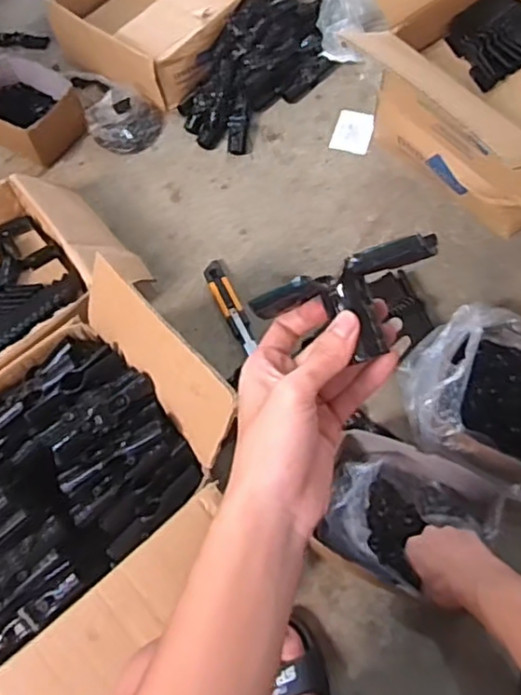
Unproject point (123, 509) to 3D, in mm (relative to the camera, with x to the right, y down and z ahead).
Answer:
(-156, 179, 765)

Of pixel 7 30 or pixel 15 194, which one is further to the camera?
pixel 7 30

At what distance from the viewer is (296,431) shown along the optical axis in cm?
38.7

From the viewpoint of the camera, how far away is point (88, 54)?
46.55 inches

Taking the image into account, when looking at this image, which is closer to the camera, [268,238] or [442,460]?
[442,460]

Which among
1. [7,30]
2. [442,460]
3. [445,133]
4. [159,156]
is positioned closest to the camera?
[442,460]

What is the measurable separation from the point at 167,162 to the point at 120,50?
231mm

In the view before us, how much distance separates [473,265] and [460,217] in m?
0.085

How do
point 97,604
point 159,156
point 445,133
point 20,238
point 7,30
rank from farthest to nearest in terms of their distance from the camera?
point 7,30 > point 159,156 > point 20,238 > point 445,133 > point 97,604

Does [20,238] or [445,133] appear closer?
[445,133]

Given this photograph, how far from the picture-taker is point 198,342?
3.343 feet

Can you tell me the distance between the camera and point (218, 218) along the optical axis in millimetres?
1096

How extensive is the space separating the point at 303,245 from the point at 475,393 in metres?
0.343

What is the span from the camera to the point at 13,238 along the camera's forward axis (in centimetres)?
103.5

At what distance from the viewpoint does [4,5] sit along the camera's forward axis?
1347 mm

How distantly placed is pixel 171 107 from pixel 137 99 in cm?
6.6

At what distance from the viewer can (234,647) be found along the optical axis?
37.6 cm

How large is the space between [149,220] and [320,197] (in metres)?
0.300

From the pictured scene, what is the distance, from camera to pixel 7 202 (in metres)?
1.027

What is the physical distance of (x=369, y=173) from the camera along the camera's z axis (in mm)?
1105

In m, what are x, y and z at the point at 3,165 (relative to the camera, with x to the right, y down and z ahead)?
(-0.487, -0.345, 1.181)

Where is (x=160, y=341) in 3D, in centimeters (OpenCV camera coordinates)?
(-11.4, -0.9, 74.3)

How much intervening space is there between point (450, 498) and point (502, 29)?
2.339 ft
